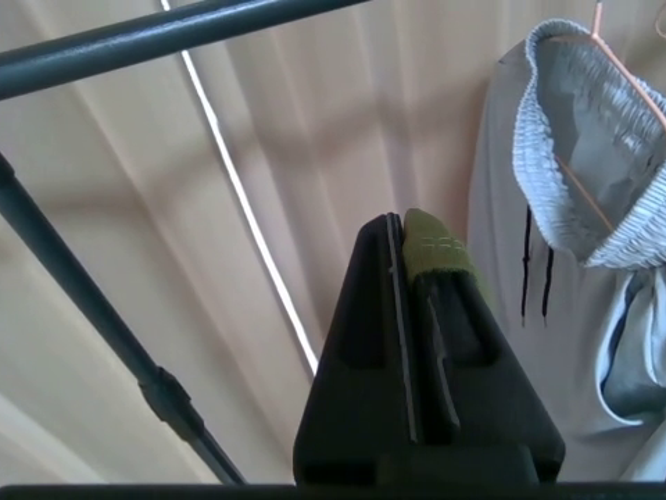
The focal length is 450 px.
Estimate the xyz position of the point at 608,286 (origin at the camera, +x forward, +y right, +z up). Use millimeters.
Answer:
(340, 219, -29)

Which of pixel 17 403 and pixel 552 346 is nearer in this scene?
pixel 552 346

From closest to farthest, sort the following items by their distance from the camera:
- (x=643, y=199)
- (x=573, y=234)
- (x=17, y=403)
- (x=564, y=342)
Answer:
(x=643, y=199) → (x=573, y=234) → (x=564, y=342) → (x=17, y=403)

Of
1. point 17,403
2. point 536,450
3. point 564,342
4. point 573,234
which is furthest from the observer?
point 17,403

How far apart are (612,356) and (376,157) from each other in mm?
378

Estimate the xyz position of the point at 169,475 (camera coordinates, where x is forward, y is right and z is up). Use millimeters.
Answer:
(957, -333, -466)

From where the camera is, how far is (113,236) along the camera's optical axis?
57.9cm

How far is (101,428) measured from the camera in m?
0.787

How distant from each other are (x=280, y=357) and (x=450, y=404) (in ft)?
2.515

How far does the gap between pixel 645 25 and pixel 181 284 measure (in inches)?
31.18

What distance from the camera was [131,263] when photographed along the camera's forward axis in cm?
61.2

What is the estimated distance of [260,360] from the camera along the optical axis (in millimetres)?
833

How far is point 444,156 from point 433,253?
609 mm

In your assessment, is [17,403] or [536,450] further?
[17,403]

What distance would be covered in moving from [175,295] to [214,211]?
0.176 metres

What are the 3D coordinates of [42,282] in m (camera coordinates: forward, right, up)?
(0.614, -0.374, -0.042)

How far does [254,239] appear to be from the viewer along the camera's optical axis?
0.620 m

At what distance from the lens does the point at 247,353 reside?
0.822 m

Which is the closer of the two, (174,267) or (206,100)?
(206,100)

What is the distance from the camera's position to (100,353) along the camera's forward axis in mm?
716

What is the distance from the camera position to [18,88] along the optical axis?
246 mm

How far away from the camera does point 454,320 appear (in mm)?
91

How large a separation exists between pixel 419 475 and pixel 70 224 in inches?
22.06
